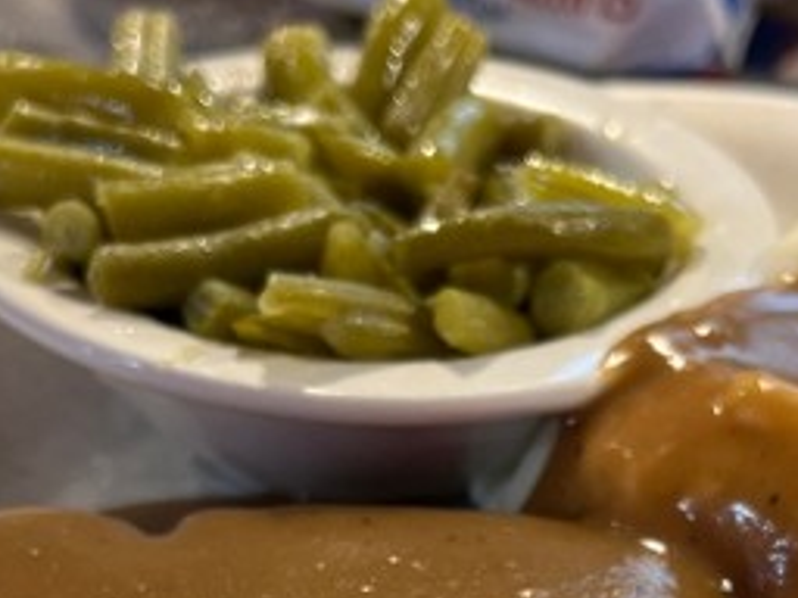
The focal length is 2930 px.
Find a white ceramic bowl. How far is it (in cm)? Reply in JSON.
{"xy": [409, 393], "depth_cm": 39.3}
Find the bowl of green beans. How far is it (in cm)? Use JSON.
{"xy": [338, 238], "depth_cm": 40.7}
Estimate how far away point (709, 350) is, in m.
0.394
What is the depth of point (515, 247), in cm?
40.8
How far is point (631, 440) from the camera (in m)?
0.388
